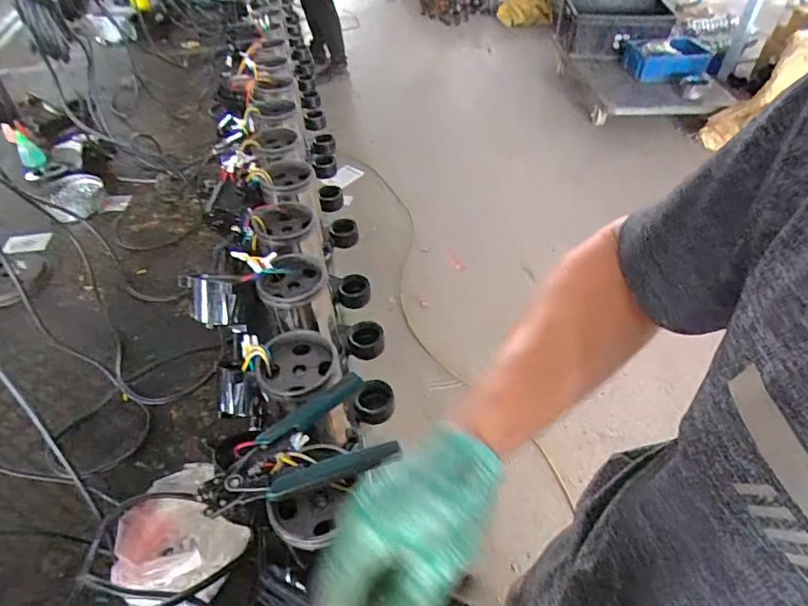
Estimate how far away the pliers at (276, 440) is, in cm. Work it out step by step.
Opposite edges: (200, 488), (363, 388)
Actual span across the line of sight: about 18.0 cm
Span in pixels = sqrt((363 - 200)^2 + (488 - 388)^2) = 191 px
Focal length: about 500 px
Depth = focal length * actual span / span in pixels = 500 * 18.0 / 191 = 47.1 cm
